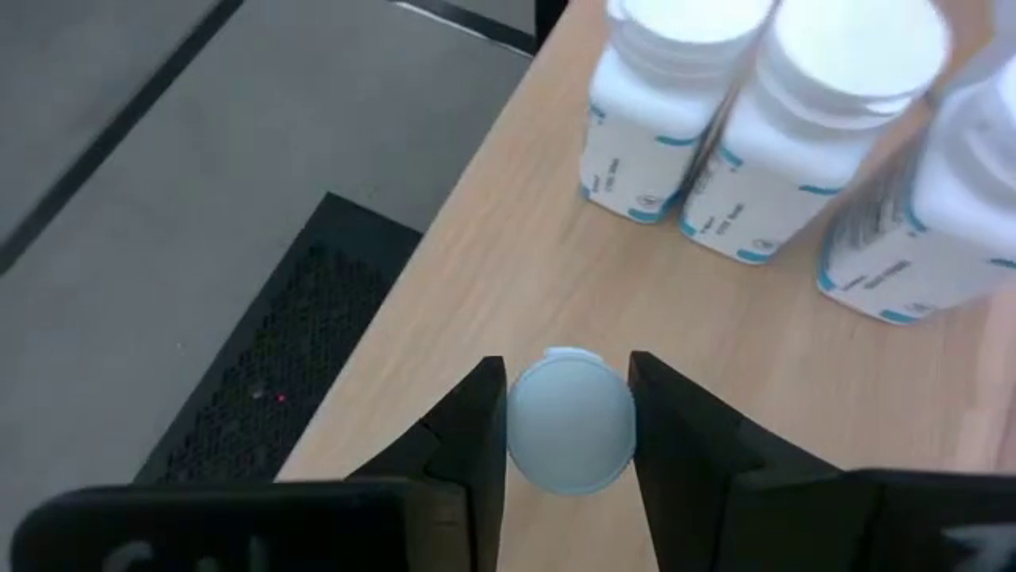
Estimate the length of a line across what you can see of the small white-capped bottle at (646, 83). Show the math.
True span ~ 3.5 cm
Endpoints: (600, 60), (712, 116)
Apparent span = sqrt((712 - 600)**2 + (116 - 60)**2) = 125 px
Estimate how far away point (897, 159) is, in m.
0.153
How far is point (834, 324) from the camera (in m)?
0.175
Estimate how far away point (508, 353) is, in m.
0.178
